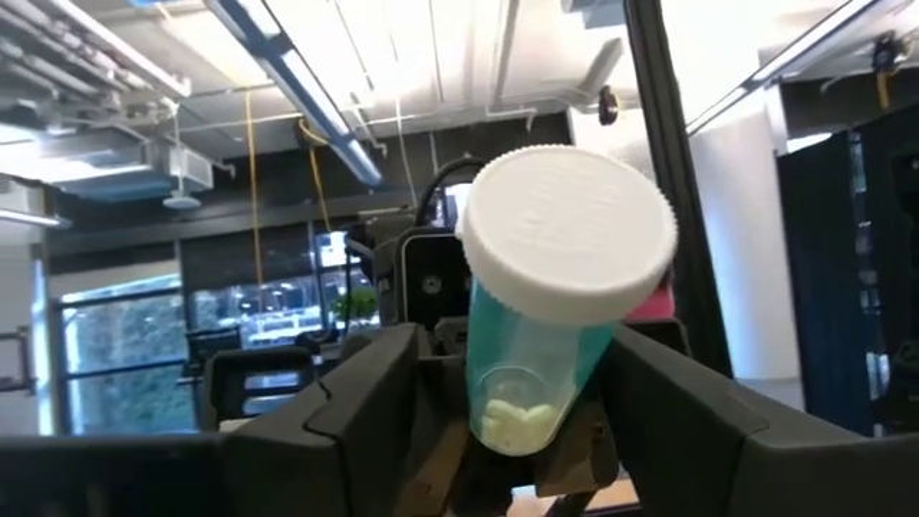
> How wide does the white cap @ x=566, y=224 measure, in cm? Return JSON.
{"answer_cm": 2.3}
